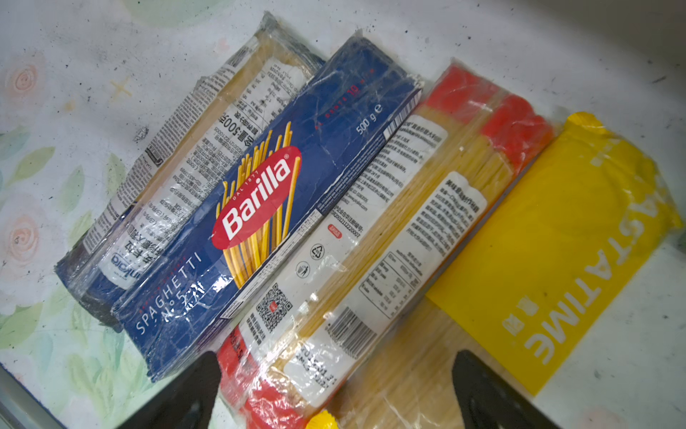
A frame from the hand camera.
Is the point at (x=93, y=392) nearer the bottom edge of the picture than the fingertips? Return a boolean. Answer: true
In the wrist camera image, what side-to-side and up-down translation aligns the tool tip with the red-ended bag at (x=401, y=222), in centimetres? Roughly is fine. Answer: right by 4 cm, up by 2 cm
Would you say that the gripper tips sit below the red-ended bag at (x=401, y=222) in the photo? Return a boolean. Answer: true
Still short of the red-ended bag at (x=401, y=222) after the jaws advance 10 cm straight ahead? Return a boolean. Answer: false
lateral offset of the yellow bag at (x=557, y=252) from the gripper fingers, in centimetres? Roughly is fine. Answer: right by 13 cm
